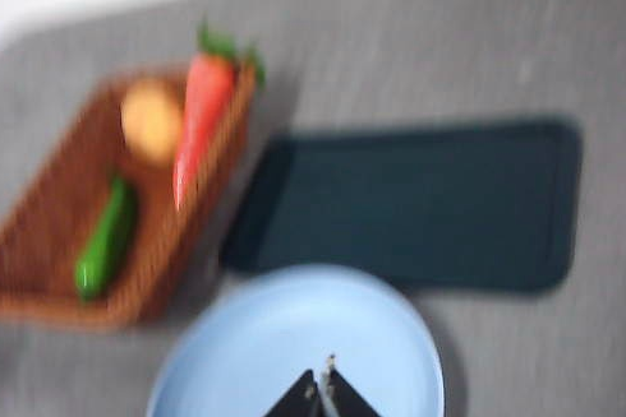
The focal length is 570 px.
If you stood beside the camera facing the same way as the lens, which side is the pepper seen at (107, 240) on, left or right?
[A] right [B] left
B

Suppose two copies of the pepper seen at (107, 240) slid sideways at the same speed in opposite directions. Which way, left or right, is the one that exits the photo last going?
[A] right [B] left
A

